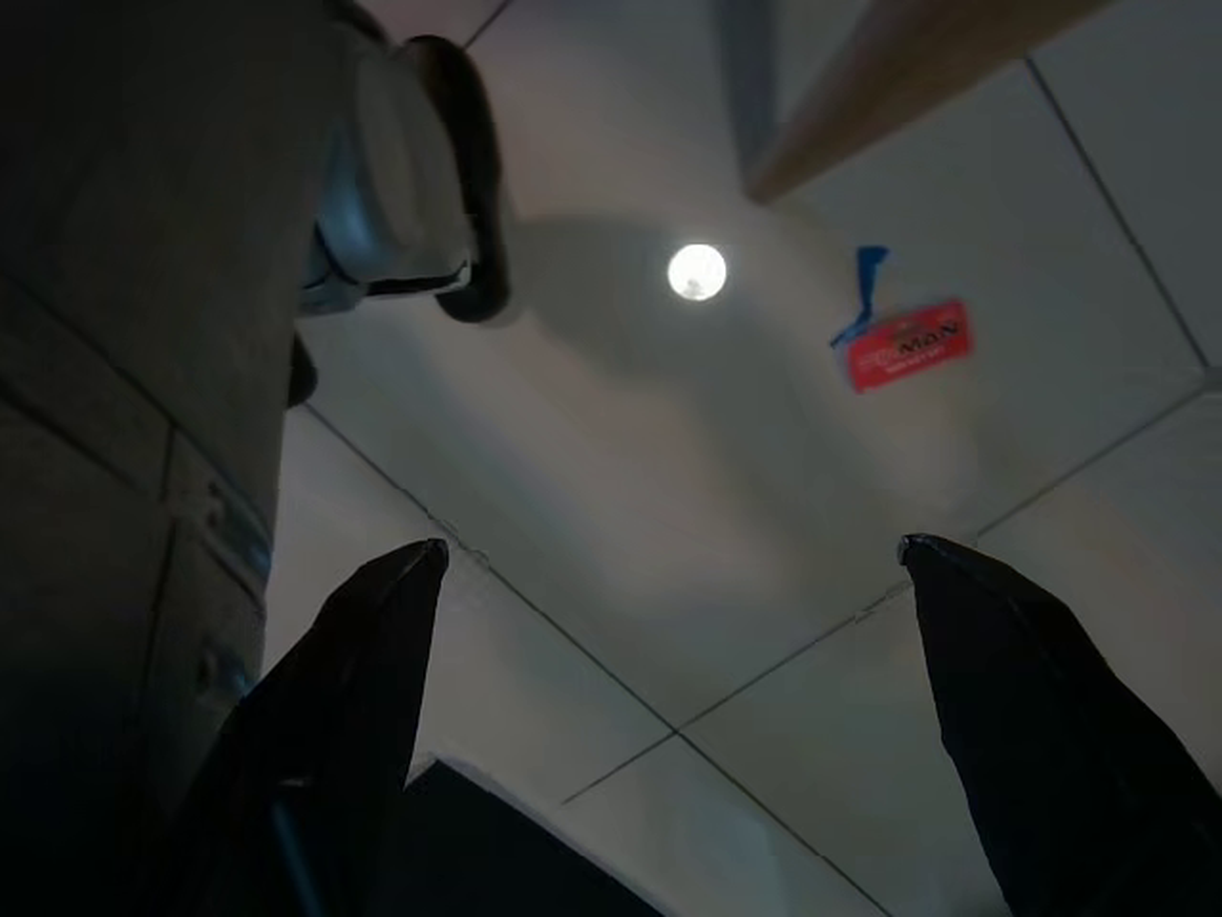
> Does the red label at <923, 339> measure wider than 4 inches across? Yes or no?
No.
> Along whichever side is longest, how long is the red label at <923, 339>?
4 inches.
> What's the z-distance of the red label at <923, 339> from the camera?
23 inches.
